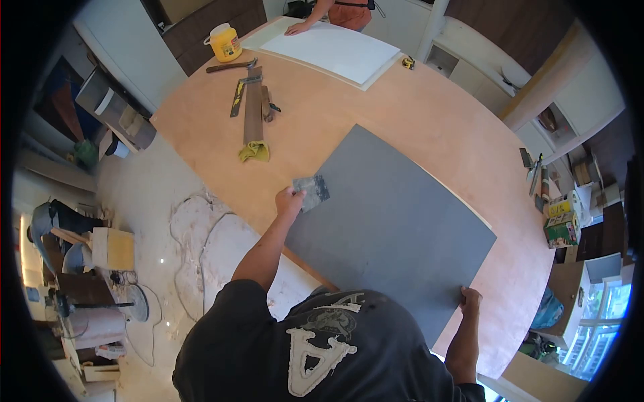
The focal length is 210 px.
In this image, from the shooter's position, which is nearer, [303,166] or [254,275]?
[254,275]

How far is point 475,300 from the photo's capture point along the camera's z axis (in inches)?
19.39

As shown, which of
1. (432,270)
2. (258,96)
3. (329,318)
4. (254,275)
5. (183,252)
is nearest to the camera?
(329,318)

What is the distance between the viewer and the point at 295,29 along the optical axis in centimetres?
89.6

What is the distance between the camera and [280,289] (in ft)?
4.47

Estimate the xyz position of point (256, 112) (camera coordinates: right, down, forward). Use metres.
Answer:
(-0.292, -0.391, 0.758)

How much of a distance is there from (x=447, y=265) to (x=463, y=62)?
2294mm

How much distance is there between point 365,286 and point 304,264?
0.648 ft

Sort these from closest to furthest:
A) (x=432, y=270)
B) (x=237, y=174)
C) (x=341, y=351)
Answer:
(x=341, y=351)
(x=432, y=270)
(x=237, y=174)

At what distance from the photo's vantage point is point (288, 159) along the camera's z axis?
27.85 inches

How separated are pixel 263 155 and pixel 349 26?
118.1cm

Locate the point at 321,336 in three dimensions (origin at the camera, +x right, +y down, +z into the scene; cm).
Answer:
(-0.6, 15.7, 21.3)

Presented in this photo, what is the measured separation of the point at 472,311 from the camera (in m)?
0.47

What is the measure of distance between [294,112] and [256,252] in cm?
57.4

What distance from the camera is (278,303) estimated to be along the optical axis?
126.9 cm

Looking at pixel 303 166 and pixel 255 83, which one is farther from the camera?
pixel 255 83

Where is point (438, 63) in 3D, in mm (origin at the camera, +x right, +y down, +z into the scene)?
(1327, -1717, 1745)

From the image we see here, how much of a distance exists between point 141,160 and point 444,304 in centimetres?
281.8

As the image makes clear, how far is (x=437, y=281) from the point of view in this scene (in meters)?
0.59

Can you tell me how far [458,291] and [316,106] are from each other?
0.90m

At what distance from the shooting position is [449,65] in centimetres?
160.5

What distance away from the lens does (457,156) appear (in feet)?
2.29

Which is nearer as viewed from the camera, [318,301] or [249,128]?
[318,301]
